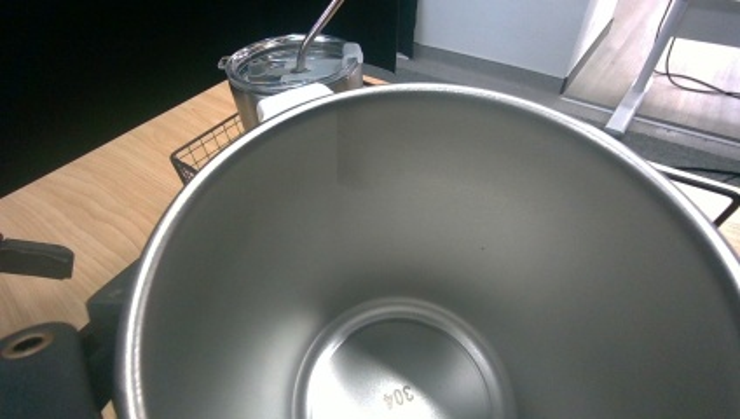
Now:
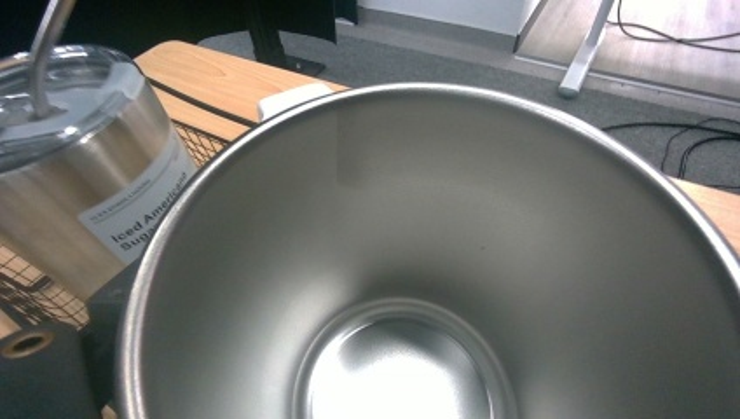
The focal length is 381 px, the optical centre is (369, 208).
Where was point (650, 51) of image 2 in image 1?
[697, 101]
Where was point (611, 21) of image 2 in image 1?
[659, 72]
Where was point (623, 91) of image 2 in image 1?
[669, 137]
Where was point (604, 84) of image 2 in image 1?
[650, 129]
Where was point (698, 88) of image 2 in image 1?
out of view
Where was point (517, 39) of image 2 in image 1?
[564, 81]
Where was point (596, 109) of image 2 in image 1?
[640, 151]
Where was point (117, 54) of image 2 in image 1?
[343, 39]
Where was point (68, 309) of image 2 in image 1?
hidden
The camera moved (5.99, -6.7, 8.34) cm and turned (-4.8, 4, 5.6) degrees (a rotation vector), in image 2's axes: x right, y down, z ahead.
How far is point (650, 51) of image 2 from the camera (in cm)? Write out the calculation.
Match in image 1: (697, 101)
Lens distortion: small
With the camera's turn undone = (697, 101) rotated by (4.8, -4, -5.6) degrees = (649, 43)
Parallax in y = 43 − 51 = -8 px, too small to triangulate
Estimated depth ≈ 151.7 cm
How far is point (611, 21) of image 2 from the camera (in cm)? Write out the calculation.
Match in image 1: (659, 72)
Lens distortion: small
With the camera's turn undone = (659, 72) rotated by (4.8, -4, -5.6) degrees = (613, 16)
Parallax in y = 16 − 21 = -5 px, too small to triangulate
Estimated depth ≈ 168.6 cm
